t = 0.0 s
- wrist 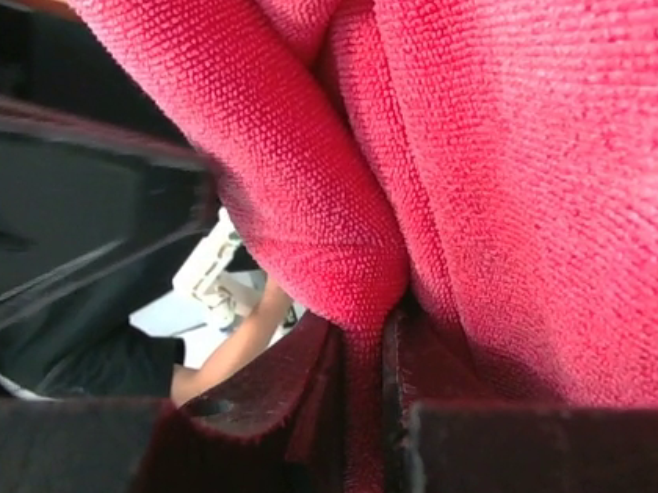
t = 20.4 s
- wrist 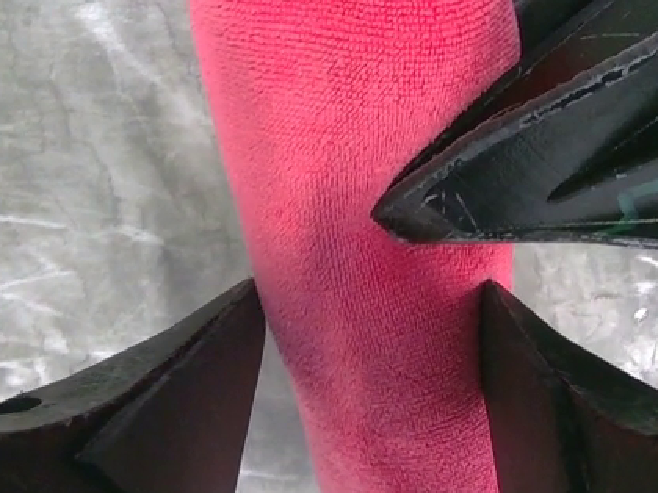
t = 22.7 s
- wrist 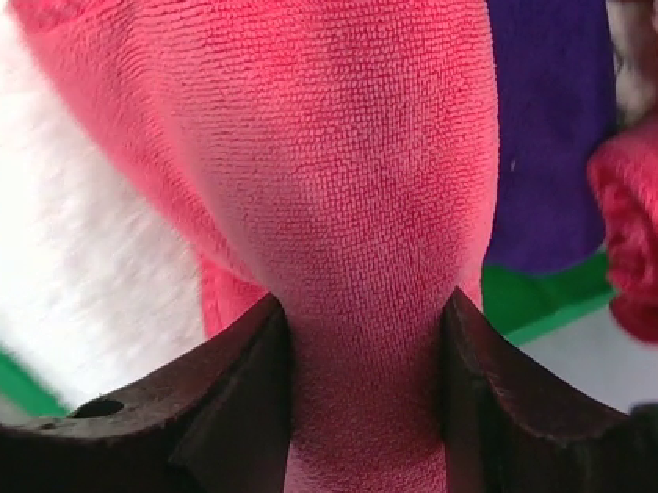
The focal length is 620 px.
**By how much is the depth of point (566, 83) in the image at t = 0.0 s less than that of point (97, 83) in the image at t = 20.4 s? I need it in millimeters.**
75

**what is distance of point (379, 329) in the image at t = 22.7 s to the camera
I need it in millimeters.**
119

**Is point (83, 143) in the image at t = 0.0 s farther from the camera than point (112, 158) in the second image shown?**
No

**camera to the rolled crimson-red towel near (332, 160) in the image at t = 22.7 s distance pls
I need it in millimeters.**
107

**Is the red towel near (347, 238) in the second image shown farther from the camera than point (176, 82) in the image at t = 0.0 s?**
Yes

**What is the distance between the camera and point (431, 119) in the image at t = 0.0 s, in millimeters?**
97

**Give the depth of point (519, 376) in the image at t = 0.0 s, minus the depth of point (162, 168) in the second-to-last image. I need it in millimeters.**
-46

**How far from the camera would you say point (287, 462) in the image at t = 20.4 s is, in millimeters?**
201

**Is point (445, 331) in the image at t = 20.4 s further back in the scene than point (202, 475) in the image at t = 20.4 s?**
Yes

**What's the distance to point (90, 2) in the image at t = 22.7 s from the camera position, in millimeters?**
102

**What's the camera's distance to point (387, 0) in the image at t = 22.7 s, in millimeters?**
99

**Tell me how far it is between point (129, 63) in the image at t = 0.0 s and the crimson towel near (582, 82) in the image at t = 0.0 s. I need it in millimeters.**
68

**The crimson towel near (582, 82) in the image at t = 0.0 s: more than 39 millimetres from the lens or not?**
Yes

